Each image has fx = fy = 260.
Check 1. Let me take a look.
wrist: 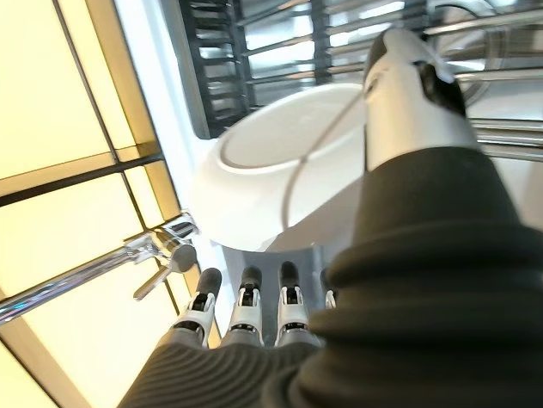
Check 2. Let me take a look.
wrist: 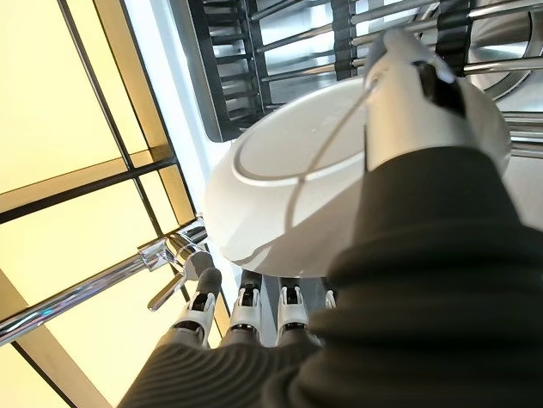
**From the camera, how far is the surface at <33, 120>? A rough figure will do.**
About 30 cm.

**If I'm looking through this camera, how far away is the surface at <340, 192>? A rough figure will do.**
About 10 cm.

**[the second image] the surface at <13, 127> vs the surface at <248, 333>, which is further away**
The surface at <13, 127>.

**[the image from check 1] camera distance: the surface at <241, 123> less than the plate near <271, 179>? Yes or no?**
No.

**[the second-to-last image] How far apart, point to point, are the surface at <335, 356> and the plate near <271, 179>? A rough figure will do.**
About 10 cm.

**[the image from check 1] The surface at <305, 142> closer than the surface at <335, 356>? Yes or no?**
No.

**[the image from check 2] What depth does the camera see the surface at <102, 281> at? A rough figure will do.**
About 32 cm.

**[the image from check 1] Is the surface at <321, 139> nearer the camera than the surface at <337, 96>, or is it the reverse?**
The surface at <321, 139>.

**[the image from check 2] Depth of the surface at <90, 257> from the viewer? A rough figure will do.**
About 37 cm.

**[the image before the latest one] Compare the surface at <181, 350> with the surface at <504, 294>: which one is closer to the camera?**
The surface at <504, 294>.

